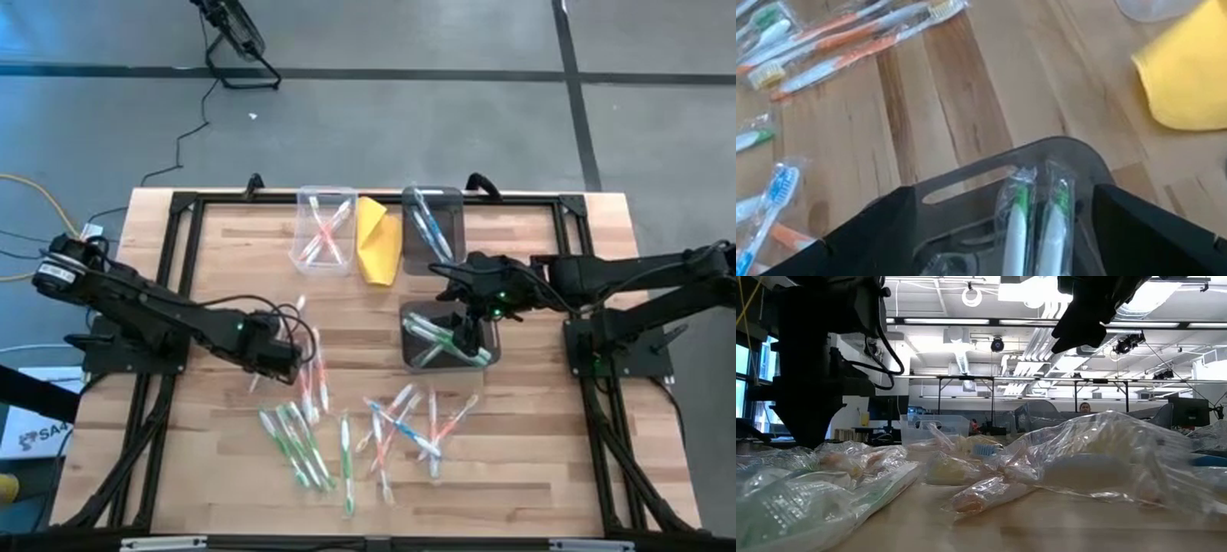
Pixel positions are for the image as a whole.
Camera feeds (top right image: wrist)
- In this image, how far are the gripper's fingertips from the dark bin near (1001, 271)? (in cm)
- Approximately 13.3 centimeters.
